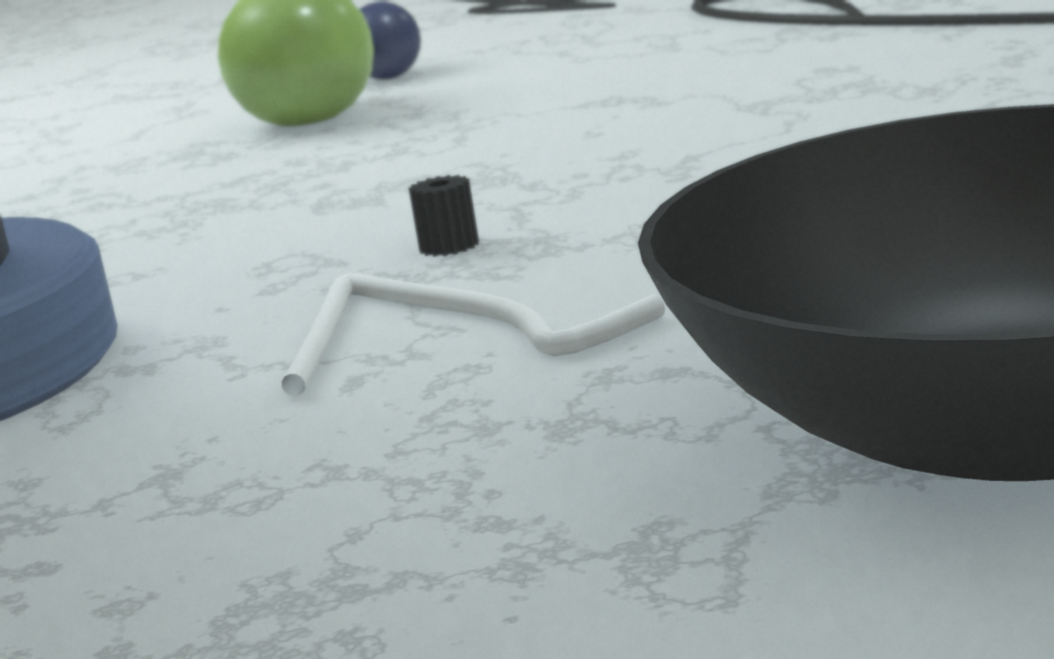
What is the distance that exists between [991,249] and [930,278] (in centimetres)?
1.9

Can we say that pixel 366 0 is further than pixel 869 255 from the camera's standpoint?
Yes

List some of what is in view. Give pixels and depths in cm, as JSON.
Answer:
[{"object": "ball", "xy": [391, 39], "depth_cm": 87.8}]

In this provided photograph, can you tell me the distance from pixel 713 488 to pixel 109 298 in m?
0.239

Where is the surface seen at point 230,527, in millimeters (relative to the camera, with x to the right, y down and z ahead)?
(-71, 47, 421)

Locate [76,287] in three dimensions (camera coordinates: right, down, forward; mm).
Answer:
(-135, -13, 529)

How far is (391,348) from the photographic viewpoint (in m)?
0.523

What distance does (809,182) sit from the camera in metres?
0.472

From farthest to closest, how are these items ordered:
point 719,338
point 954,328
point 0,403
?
point 0,403, point 954,328, point 719,338

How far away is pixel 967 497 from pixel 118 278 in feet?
1.160

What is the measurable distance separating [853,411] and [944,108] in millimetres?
364

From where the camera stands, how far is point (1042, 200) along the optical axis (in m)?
0.470

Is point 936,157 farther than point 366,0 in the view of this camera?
No

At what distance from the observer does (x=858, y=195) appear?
47.5 cm

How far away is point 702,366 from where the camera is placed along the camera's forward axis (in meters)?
0.474

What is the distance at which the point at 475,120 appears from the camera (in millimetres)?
787

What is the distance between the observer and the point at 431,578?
1.251 ft

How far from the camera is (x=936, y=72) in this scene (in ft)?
2.450
